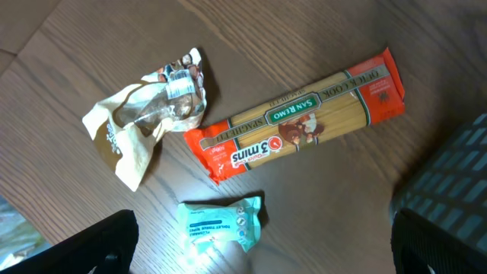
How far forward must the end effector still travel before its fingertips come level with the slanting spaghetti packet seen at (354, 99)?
25.7cm

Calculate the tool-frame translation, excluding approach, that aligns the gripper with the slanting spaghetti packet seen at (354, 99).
Right by 15.0cm, down by 3.0cm

